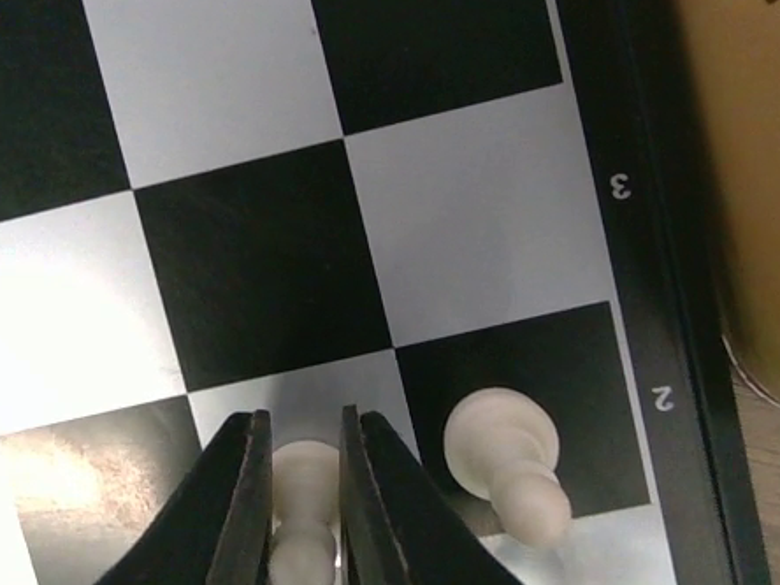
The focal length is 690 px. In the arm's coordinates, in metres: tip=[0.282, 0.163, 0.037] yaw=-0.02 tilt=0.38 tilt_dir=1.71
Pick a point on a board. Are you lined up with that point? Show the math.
Board: at (166, 108)
Going straight down, the gripper lands at: (305, 451)
Gap right in the image ~ -0.021 m
Gap up in the image ~ 0.048 m
Image right, in the arm's axes = (cos(yaw), sin(yaw)) = (cos(-0.02), sin(-0.02)) = (1.000, -0.020)
Image up, in the arm's axes = (-sin(yaw), cos(yaw)) = (0.020, 1.000)
Move = gap right * image right + gap up * image up = -0.021 * (1.000, -0.020) + 0.048 * (0.020, 1.000) = (-0.020, 0.048) m
Goal = tip + move = (0.282, 0.163) + (-0.020, 0.048) = (0.262, 0.211) m
Length of the move = sqrt((-0.020)**2 + 0.048**2) = 0.052 m
Lined up (within 0.02 m)? 0.052 >= 0.02, so no
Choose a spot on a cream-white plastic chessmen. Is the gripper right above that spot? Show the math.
Cream-white plastic chessmen: at (501, 438)
Going straight down, the gripper lands at: (305, 451)
Gap right in the image ~ 0.026 m
Gap up in the image ~ 0.004 m
Image right, in the arm's axes = (cos(yaw), sin(yaw)) = (cos(-0.02), sin(-0.02)) = (1.000, -0.020)
Image up, in the arm's axes = (-sin(yaw), cos(yaw)) = (0.020, 1.000)
Move = gap right * image right + gap up * image up = 0.026 * (1.000, -0.020) + 0.004 * (0.020, 1.000) = (0.026, 0.003) m
Goal = tip + move = (0.282, 0.163) + (0.026, 0.003) = (0.308, 0.166) m
Length of the move = sqrt(0.026**2 + 0.003**2) = 0.026 m
Lined up (within 0.02 m)? 0.026 >= 0.02, so no
